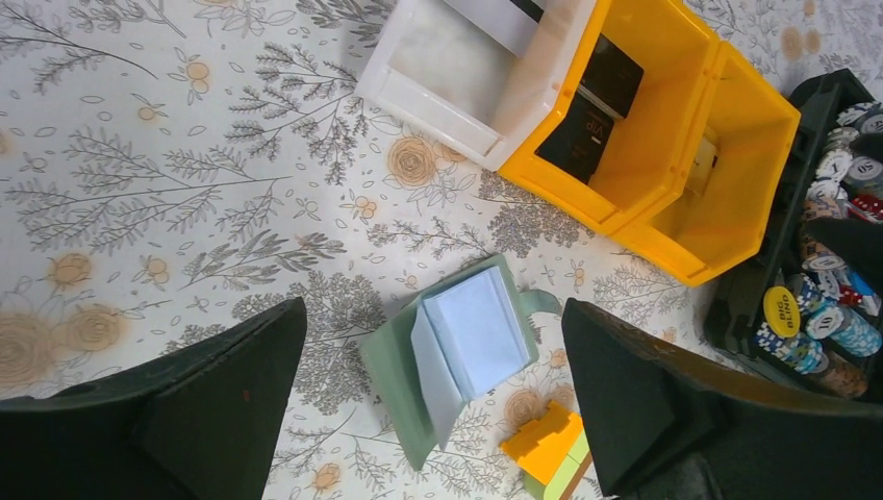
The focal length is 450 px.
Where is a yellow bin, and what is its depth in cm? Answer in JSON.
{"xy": [700, 236], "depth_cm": 44.0}
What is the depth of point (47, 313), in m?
0.267
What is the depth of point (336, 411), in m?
0.335
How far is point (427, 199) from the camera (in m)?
0.356
